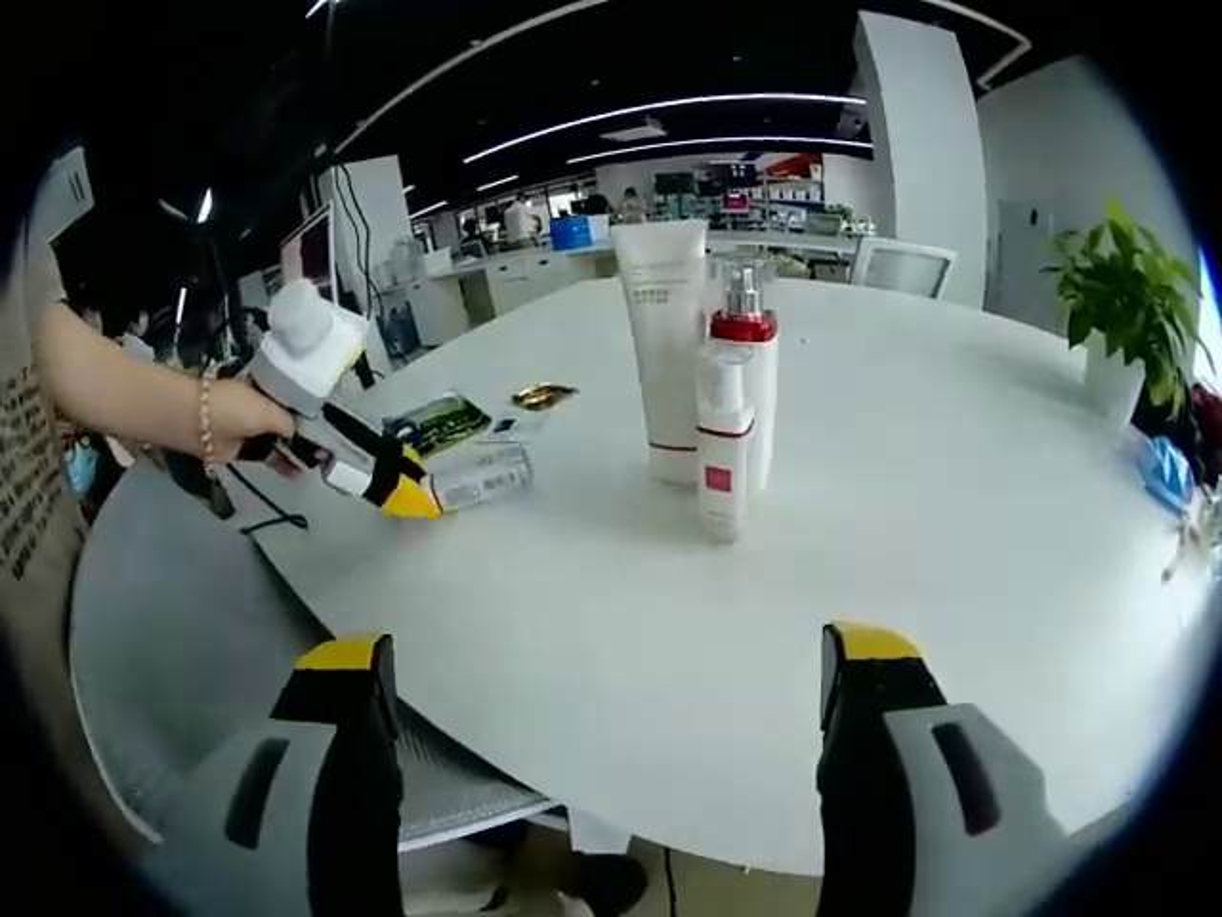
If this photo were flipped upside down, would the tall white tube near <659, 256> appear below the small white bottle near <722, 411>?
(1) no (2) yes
2

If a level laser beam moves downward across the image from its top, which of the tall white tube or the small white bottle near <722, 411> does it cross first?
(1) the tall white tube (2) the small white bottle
1

